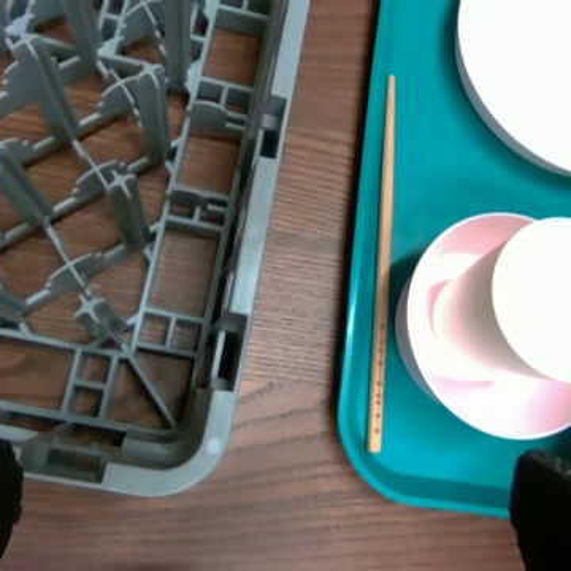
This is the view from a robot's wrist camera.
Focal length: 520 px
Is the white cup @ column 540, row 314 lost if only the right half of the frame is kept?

No.

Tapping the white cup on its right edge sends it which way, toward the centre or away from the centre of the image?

Toward the centre.

